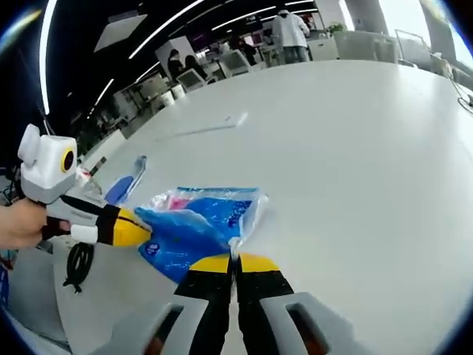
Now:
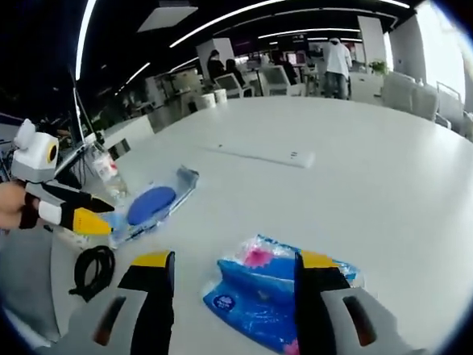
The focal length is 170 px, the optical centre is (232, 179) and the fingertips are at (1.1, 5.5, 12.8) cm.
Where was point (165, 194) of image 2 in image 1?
[126, 182]
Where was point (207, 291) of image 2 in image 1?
[141, 243]
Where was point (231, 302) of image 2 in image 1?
[157, 248]
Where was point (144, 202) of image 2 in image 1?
[112, 194]
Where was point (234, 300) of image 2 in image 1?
[159, 245]
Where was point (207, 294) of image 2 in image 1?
[141, 245]
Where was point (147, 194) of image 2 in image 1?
[114, 187]
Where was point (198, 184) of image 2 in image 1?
[148, 165]
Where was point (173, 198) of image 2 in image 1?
[130, 183]
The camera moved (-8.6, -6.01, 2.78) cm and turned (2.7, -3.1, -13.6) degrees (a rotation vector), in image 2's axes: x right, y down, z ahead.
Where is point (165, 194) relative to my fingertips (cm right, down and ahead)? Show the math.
In image 1: (126, 182)
Lens distortion: too large to triangulate
Estimated depth ≈ 30.8 cm
Right of the camera ≈ -12.8 cm
Down from the camera ≈ 2.9 cm
From the fingertips = (right, down, depth) − fingertips = (-12.8, 2.9, 30.8) − (1.1, 5.5, 12.8) = (-13.9, -2.6, 18.0) cm
Would the fingertips close on that exact spot? no
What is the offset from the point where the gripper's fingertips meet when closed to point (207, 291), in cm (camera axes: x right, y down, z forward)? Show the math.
In image 1: (141, 243)
Lens distortion: too large to triangulate
Estimated depth ≈ 15.0 cm
Right of the camera ≈ -2.6 cm
Down from the camera ≈ 11.9 cm
From the fingertips = (right, down, depth) − fingertips = (-2.6, 11.9, 15.0) − (1.1, 5.5, 12.8) = (-3.7, 6.4, 2.2) cm
Would the fingertips close on that exact spot? no
